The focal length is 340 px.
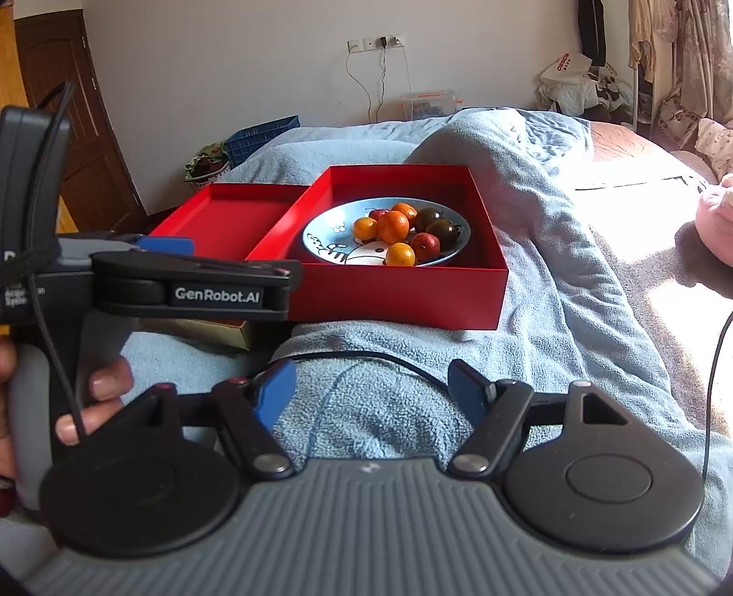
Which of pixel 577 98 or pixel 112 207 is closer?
pixel 577 98

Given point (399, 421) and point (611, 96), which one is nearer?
point (399, 421)

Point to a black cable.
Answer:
(366, 355)

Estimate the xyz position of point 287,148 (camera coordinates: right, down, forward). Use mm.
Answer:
(-165, -266, 629)

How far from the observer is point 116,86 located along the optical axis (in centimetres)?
171.6

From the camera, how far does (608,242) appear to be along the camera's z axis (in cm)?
54.3

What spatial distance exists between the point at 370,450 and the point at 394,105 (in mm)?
2201

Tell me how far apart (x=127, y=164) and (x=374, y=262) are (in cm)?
279.4

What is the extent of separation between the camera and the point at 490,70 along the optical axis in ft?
5.978

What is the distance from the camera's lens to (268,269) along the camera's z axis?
156 mm

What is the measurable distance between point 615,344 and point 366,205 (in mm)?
388

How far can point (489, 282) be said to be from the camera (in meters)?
0.268

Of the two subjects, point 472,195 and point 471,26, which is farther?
point 471,26

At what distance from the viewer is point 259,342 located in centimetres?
36.8

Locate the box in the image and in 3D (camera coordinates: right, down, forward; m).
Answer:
(403, 298), at (0.028, 0.014, 0.289)

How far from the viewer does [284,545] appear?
3.7cm

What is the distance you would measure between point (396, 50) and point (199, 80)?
1.340 meters

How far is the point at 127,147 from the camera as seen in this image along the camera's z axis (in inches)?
80.33

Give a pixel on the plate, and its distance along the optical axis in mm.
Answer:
(321, 233), 437 mm

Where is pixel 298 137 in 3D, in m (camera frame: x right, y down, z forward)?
(-0.266, -0.530, 1.155)
